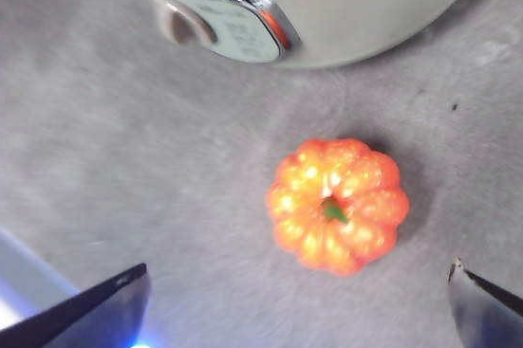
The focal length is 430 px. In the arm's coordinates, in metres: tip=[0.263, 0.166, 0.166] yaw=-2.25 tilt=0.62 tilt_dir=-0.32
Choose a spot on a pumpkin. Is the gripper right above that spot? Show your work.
Pumpkin: at (338, 204)
Spot straight below the gripper: (355, 279)
Error right in the image: about -0.005 m
Error up in the image: about 0.042 m
Image right, in the arm's axes = (cos(yaw), sin(yaw)) = (cos(-2.25), sin(-2.25)) = (-0.628, -0.778)
Image up, in the arm's axes = (-sin(yaw), cos(yaw)) = (0.778, -0.628)
Move = error right * image right + error up * image up = -0.005 * (-0.628, -0.778) + 0.042 * (0.778, -0.628) = (0.036, -0.022) m
Target = tip + move = (0.263, 0.166) + (0.036, -0.022) = (0.299, 0.144) m
Length of the move = sqrt(0.036^2 + (-0.022)^2) = 0.042 m
Lined up (within 0.02 m)? 0.042 >= 0.02, so no
